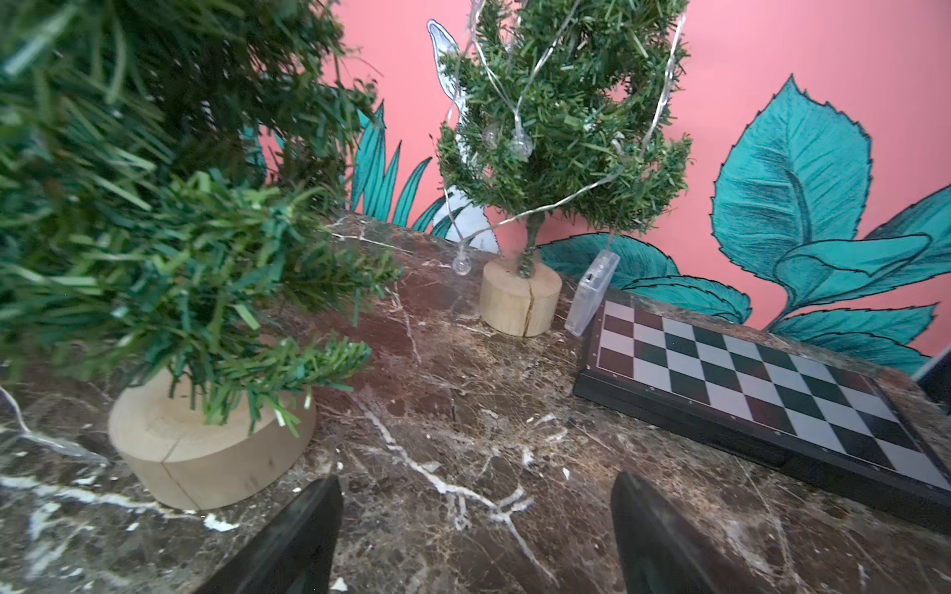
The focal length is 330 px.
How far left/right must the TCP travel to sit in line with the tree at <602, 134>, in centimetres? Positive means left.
-8.5
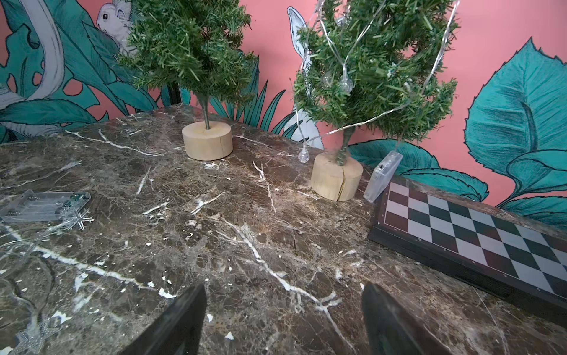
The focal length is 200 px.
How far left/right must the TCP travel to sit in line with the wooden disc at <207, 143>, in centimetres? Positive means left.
16.0
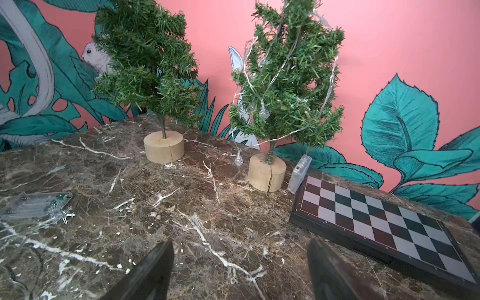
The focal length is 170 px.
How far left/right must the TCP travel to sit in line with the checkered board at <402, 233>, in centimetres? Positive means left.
-30.4
